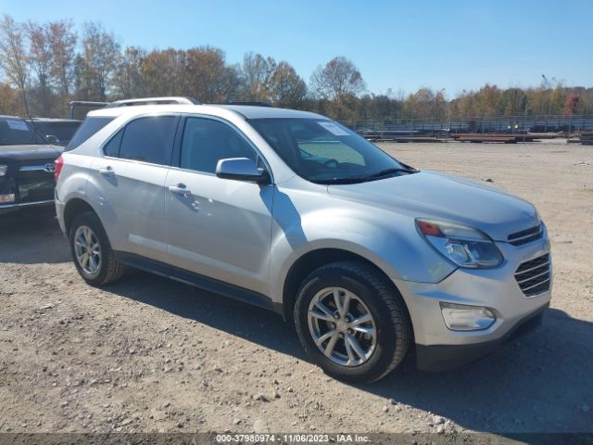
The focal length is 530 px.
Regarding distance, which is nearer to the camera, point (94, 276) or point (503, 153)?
point (94, 276)

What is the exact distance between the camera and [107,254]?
5.34 m

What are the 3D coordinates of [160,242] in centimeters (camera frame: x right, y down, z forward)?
(-119, 18, 468)

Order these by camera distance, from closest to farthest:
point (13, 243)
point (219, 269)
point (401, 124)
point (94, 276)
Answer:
point (219, 269) → point (94, 276) → point (13, 243) → point (401, 124)

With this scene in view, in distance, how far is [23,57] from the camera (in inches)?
2509

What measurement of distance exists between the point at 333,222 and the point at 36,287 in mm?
3719

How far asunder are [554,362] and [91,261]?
4405mm

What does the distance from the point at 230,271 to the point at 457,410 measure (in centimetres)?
191

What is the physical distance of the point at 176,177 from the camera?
14.9ft

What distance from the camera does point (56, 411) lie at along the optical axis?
10.9 feet

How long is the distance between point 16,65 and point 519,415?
71.8 m

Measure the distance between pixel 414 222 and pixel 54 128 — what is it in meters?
10.5

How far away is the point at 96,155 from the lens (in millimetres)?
5379

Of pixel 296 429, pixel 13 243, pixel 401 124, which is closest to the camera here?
pixel 296 429

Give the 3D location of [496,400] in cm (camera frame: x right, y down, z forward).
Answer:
(128, 114, 342)

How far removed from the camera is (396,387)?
360 centimetres

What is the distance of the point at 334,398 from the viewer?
346 cm

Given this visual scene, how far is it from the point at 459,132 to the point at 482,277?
54.5 metres

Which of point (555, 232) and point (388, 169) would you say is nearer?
point (388, 169)

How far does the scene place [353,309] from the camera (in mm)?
3541

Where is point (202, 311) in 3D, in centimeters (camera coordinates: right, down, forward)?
(-88, 82, 496)

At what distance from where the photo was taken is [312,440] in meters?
3.02

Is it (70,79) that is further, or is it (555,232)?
(70,79)
